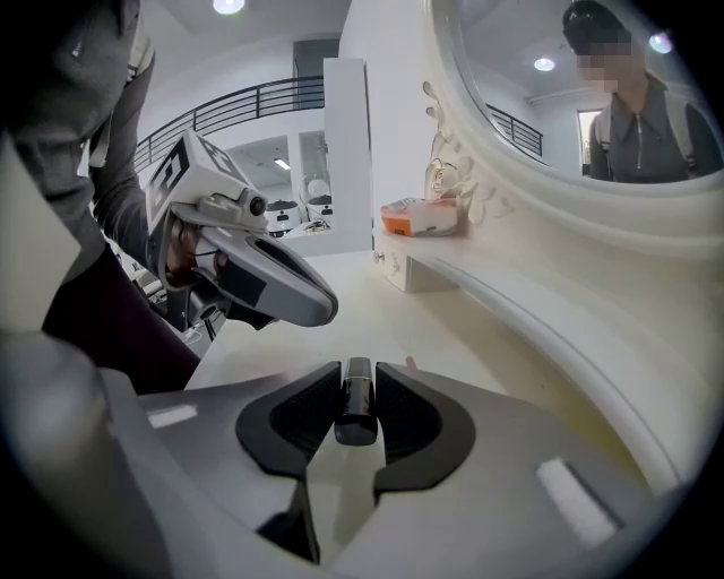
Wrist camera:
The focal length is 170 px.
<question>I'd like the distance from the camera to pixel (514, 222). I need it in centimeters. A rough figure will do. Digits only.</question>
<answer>17</answer>
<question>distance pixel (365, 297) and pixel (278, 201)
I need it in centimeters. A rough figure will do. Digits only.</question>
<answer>260</answer>
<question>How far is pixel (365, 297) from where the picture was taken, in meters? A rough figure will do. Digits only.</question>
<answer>0.28</answer>
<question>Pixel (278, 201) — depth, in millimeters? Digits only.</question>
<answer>2229</answer>
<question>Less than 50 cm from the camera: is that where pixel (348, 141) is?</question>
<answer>No.</answer>
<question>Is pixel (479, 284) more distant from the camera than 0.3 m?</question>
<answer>No.</answer>
